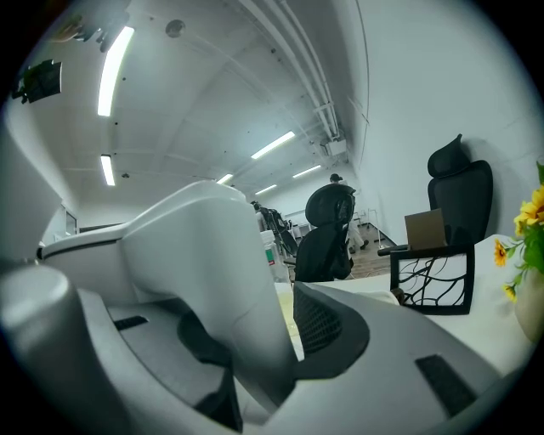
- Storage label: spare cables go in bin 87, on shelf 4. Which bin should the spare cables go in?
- Bin 87.
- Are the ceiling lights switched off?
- No, they are on.
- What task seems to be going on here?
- No clear task can be made out.
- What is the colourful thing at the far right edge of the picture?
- It is a bunch of yellow and orange flowers.
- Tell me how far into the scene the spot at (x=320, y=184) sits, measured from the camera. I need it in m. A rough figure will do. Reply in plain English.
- 5.3 metres.
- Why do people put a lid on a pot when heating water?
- A lid keeps the heat in, so the water boils sooner.
